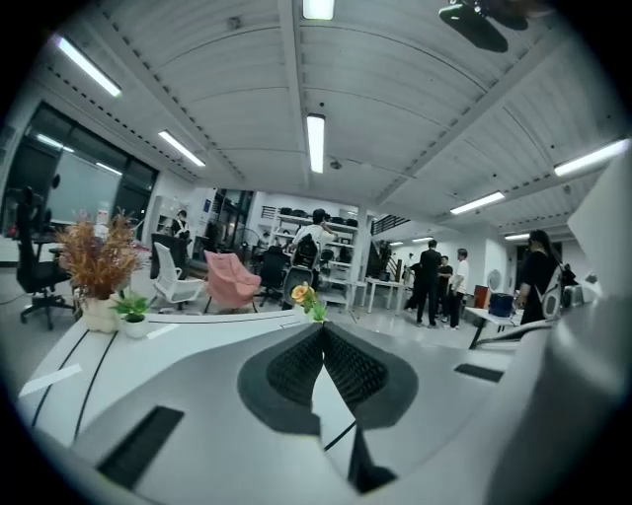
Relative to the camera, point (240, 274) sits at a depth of 2.12m.
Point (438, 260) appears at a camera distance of 2.53m.
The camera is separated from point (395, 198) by 3.44m.
